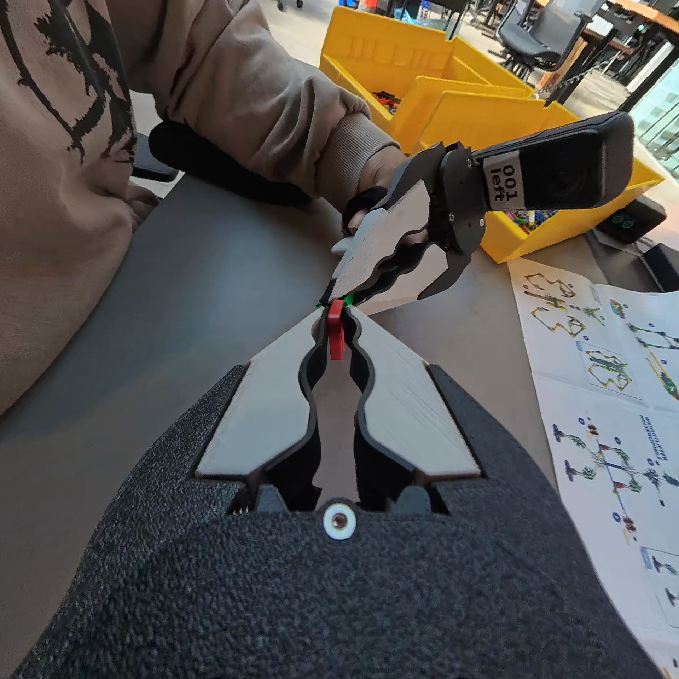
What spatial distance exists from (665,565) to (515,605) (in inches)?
12.40

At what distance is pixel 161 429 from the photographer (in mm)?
181

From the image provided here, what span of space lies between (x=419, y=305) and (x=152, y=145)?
0.333 metres

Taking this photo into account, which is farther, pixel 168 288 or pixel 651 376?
pixel 651 376

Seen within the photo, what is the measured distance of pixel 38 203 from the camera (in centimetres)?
15.8

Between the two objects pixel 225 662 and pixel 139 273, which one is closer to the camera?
pixel 225 662

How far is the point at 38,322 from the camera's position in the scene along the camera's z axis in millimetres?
169

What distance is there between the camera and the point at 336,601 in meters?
0.043

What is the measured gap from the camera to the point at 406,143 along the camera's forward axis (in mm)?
437

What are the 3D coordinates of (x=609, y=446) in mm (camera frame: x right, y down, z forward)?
(250, 99, 264)

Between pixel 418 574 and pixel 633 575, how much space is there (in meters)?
0.293

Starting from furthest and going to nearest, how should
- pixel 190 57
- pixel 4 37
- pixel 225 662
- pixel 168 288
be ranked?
pixel 190 57, pixel 168 288, pixel 4 37, pixel 225 662

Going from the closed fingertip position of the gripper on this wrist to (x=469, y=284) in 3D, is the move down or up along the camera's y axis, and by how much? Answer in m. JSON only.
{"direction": "up", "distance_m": 0.050}

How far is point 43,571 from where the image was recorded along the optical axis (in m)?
0.138

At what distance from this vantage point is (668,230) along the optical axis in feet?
8.447

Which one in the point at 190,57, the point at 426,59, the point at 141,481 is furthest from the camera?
the point at 426,59

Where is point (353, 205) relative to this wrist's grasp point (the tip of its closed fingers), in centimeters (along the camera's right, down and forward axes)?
(1.0, -8.3, 5.5)

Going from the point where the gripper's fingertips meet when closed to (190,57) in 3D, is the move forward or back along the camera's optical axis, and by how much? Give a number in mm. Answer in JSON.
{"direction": "forward", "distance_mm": 115}

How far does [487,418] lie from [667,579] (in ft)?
0.959

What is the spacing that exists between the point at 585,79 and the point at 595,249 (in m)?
6.462

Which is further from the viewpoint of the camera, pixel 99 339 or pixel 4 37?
pixel 99 339

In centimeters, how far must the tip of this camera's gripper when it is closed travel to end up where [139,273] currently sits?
18.7

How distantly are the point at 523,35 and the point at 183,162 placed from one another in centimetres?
387.9

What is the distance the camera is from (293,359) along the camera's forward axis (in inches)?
3.87

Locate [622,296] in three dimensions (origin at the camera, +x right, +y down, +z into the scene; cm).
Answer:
(39.4, -5.9, 39.7)

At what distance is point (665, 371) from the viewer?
1.090ft

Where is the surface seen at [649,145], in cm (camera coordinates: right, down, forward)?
(442.4, -277.4, 406.6)
